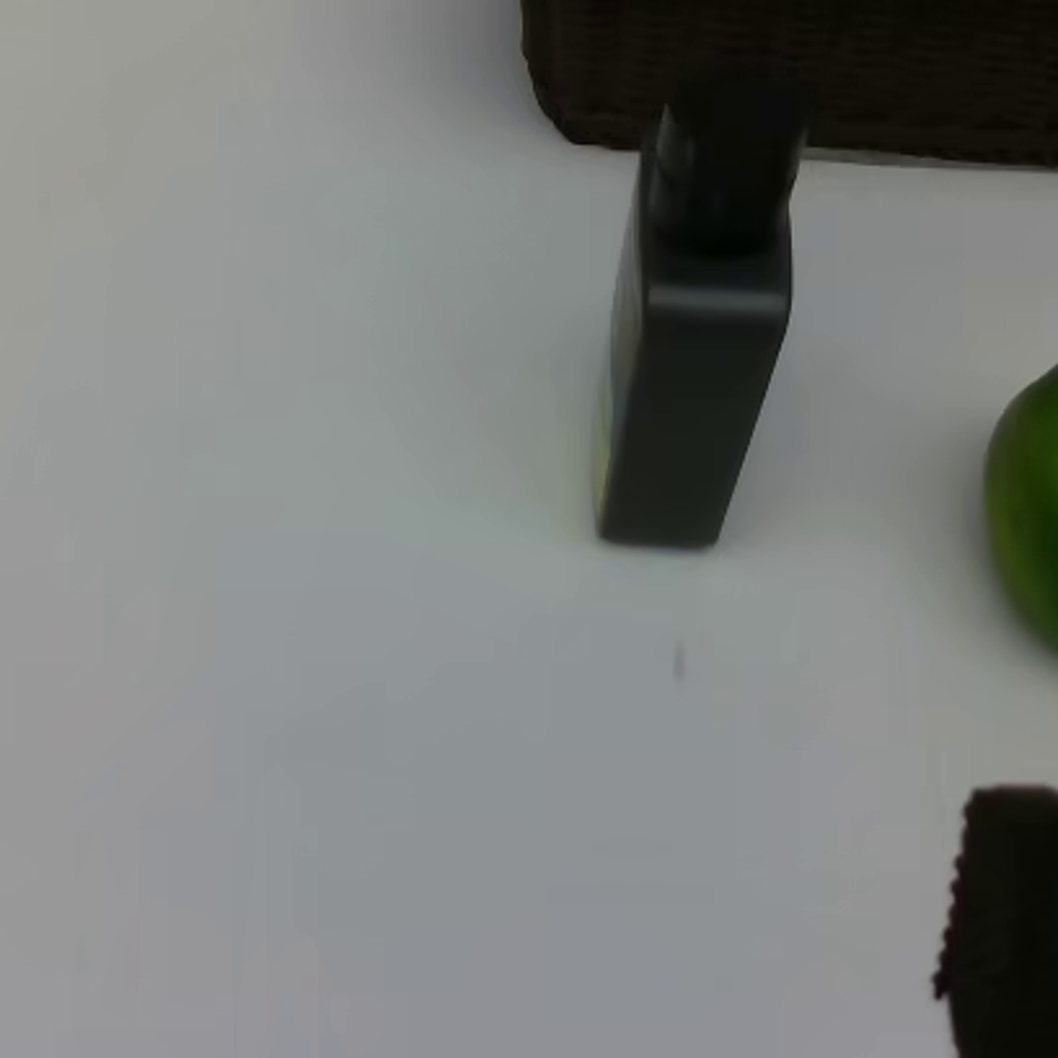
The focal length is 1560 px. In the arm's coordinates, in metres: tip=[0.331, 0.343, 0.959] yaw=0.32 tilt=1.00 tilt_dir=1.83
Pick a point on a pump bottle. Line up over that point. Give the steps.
Pump bottle: at (694, 366)
Going straight down, the gripper lands: below the image
Gap right in the image ≈ 0.080 m
Gap up in the image ≈ 0.176 m
Image right, in the arm's axes = (cos(yaw), sin(yaw)) = (cos(0.32), sin(0.32)) = (0.949, 0.315)
Image up, in the arm's axes = (-sin(yaw), cos(yaw)) = (-0.315, 0.949)
Move = gap right * image right + gap up * image up = 0.080 * (0.949, 0.315) + 0.176 * (-0.315, 0.949) = (0.020, 0.192) m
Goal = tip + move = (0.331, 0.343) + (0.020, 0.192) = (0.351, 0.535) m
Length of the move = sqrt(0.020^2 + 0.192^2) = 0.193 m
Lined up already (within 0.02 m)? 0.193 >= 0.02, so no
